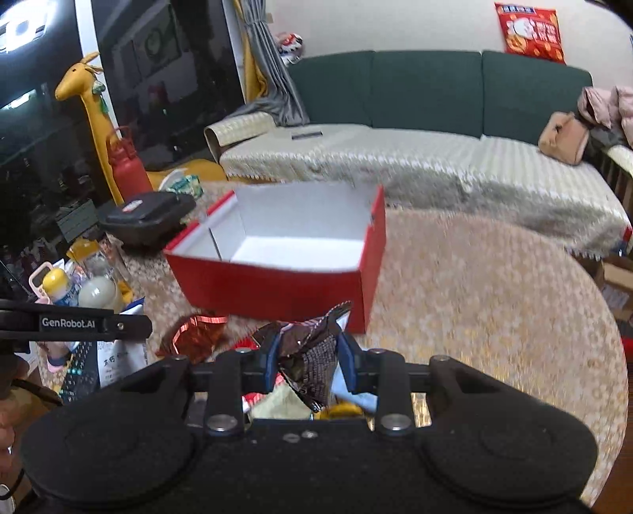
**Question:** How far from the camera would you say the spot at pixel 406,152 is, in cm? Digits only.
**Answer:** 101.5

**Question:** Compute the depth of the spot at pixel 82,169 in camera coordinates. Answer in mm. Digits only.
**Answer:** 1652

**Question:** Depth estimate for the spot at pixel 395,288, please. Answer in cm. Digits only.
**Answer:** 40.7

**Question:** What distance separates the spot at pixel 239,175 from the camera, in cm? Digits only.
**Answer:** 152.0

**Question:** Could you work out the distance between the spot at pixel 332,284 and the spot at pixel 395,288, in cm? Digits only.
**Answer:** 14.4

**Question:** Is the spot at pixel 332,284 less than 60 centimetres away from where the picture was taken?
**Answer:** Yes

